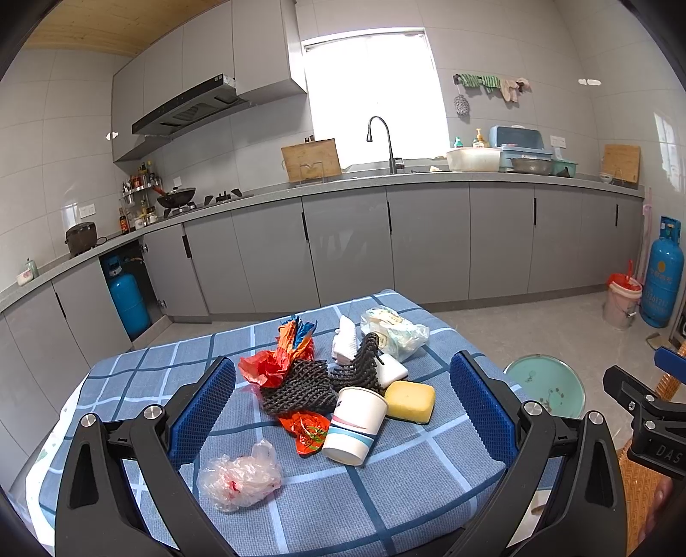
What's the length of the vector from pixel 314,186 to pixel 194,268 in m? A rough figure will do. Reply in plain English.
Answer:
The segment joining pixel 314,186 and pixel 194,268 has a length of 1.0 meters.
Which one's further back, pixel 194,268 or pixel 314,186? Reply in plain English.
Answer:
Given pixel 194,268 and pixel 314,186, the farther one from the lens is pixel 194,268.
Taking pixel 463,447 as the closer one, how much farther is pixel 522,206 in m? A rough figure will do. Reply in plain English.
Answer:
Relative to pixel 463,447, pixel 522,206 is further back by 0.9 meters.
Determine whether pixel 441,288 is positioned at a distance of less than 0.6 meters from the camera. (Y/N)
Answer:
N
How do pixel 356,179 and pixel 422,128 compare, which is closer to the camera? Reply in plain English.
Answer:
Of pixel 356,179 and pixel 422,128, the camera is closer to pixel 356,179.
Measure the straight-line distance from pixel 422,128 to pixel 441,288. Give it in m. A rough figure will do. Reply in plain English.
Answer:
The estimated distance from pixel 441,288 to pixel 422,128 is 1.1 meters.
